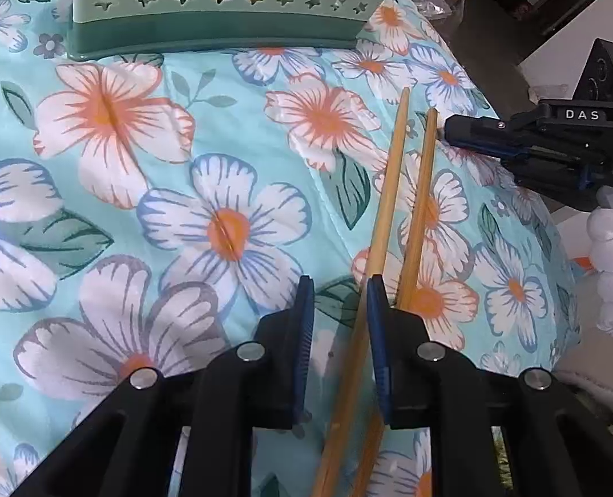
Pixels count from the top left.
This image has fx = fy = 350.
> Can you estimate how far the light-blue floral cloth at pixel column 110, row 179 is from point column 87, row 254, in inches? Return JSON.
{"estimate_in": 1.1}
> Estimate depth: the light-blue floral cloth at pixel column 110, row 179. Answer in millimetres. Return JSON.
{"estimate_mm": 108}
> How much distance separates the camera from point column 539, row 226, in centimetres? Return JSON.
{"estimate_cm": 22.9}
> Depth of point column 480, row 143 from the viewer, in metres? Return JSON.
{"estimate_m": 0.202}
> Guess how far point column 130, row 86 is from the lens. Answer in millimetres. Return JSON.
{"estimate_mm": 121}
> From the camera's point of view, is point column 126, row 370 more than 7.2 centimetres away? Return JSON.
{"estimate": true}
